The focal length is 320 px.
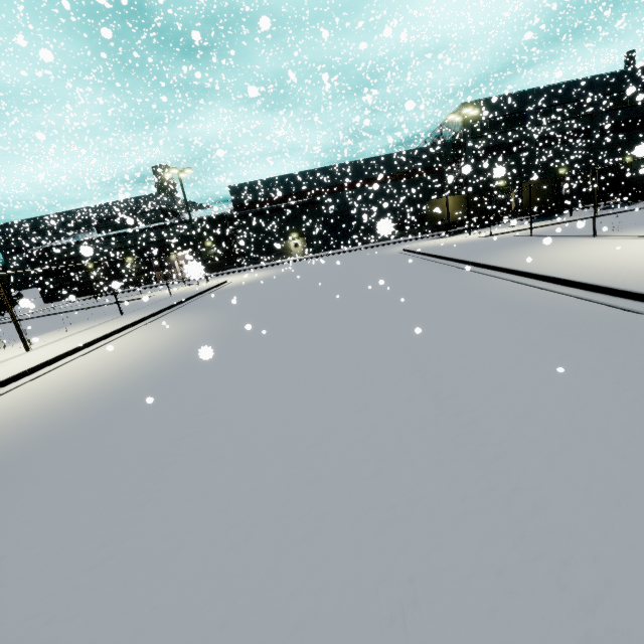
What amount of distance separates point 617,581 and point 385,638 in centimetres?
153

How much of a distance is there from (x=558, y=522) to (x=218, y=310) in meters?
14.4

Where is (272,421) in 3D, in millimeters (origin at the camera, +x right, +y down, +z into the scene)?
(-726, 1444, 4691)

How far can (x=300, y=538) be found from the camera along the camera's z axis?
277 centimetres

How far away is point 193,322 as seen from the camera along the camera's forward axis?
13320 millimetres

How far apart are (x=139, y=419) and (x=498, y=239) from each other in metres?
21.6

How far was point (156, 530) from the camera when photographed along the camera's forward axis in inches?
124

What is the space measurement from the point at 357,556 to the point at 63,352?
482 inches

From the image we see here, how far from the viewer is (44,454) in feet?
16.3

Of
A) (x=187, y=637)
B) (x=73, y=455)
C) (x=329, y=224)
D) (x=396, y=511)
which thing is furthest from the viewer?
(x=329, y=224)

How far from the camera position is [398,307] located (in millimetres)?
9711

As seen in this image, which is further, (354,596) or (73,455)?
(73,455)

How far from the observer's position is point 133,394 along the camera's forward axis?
6730mm

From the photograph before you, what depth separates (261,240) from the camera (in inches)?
1802

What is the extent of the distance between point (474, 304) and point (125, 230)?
51157 millimetres

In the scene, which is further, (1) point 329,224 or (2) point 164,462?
(1) point 329,224

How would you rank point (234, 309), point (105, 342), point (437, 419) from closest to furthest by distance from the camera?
point (437, 419)
point (105, 342)
point (234, 309)

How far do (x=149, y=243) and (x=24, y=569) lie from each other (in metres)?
49.9

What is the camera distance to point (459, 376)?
16.3 feet

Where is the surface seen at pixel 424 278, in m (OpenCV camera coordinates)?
(4.33, -1.86, 13.65)

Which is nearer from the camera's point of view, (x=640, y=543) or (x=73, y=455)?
(x=640, y=543)

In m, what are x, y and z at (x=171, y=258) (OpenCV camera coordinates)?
(-22.54, -9.57, 48.25)

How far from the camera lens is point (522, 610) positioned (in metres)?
2.02
